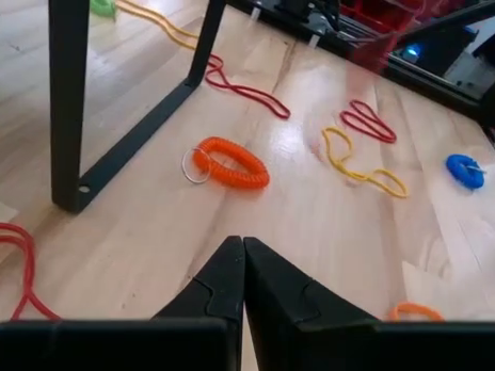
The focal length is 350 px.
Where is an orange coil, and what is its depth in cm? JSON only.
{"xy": [253, 179], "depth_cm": 25.1}
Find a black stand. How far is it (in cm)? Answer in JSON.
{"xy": [77, 188], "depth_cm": 17.7}
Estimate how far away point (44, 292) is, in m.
0.15
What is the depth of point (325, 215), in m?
0.26
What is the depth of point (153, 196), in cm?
21.8
